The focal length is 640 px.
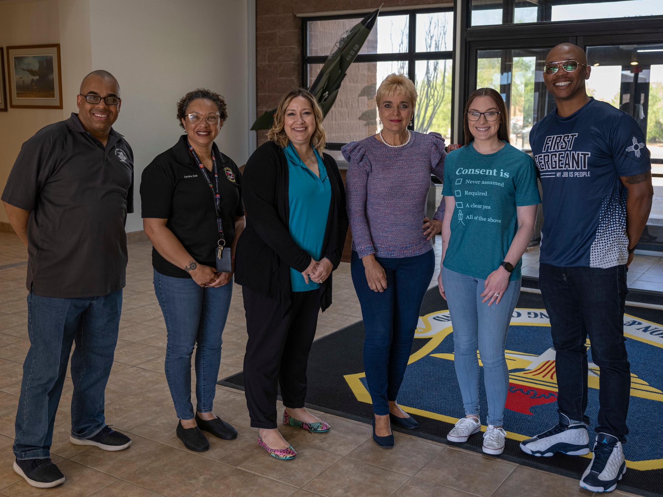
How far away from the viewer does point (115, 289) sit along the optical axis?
8.55ft

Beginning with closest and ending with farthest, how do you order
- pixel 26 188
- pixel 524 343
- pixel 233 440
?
pixel 26 188, pixel 233 440, pixel 524 343

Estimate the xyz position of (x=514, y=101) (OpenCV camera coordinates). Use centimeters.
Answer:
(171, -137, 604)

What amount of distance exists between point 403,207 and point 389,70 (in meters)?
6.92

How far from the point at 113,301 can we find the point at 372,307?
1.08m

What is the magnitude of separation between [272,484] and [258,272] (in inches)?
32.5

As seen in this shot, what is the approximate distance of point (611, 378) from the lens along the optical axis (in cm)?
253

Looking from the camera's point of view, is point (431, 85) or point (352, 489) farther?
point (431, 85)

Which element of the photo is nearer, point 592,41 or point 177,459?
point 177,459

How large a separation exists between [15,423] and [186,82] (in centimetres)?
672

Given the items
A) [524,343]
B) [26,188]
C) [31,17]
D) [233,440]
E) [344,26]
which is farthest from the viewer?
[344,26]

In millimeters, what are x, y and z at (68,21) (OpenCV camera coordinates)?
(-3005, -2599, 7349)

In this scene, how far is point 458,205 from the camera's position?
2654 mm

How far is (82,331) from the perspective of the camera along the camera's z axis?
2632 millimetres

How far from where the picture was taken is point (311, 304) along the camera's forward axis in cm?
278

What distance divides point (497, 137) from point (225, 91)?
7.33 meters

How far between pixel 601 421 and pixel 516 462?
379 millimetres

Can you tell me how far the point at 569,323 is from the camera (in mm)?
2631

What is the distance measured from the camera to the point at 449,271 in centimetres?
273

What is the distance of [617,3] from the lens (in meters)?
5.33

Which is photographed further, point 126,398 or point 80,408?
point 126,398

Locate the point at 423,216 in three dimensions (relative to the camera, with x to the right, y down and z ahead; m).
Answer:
(0.39, -0.14, 2.76)

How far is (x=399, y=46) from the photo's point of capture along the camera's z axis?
9.05 m
